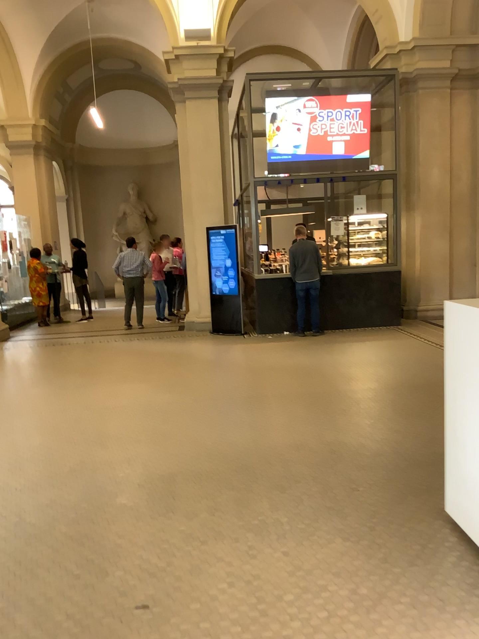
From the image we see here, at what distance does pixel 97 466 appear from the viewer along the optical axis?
3.66m

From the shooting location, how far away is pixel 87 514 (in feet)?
9.90

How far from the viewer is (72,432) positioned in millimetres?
4371

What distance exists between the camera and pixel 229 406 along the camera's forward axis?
4.83 metres

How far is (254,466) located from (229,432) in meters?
0.69

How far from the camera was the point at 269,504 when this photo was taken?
3031mm

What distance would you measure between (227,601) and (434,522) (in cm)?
121

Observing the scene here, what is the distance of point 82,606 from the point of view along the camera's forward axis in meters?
2.24

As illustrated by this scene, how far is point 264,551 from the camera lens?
2.57 metres

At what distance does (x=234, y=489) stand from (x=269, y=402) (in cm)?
173

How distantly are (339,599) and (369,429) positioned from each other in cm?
201

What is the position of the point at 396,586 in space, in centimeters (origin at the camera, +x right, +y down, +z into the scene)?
(67, 115, 227)

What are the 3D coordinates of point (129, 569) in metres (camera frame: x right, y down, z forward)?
(-0.52, 1.18, 2.48)

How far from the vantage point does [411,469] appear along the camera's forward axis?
3.39 m

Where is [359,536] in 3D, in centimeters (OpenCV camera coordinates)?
(59, 110, 266)

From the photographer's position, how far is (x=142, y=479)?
135 inches
